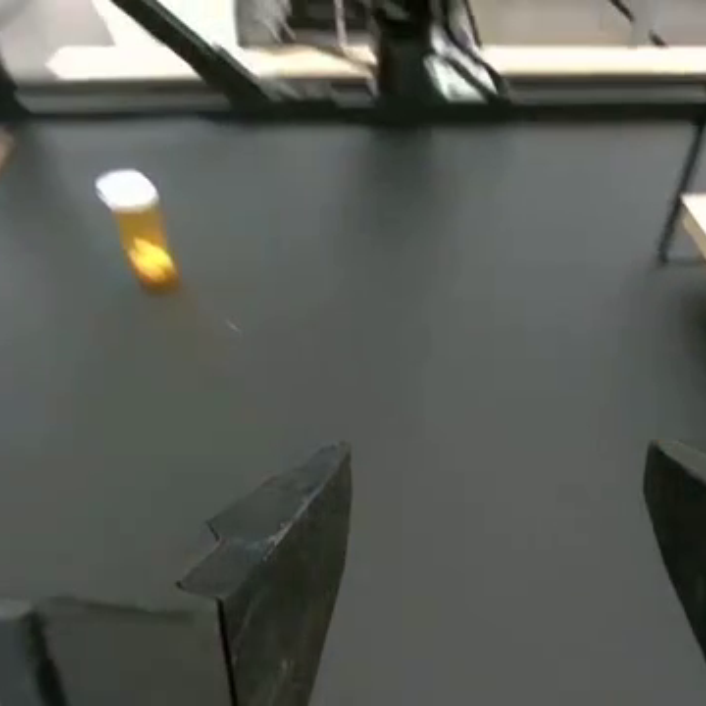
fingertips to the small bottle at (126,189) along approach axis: 28 cm
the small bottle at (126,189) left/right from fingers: 19 cm to the left
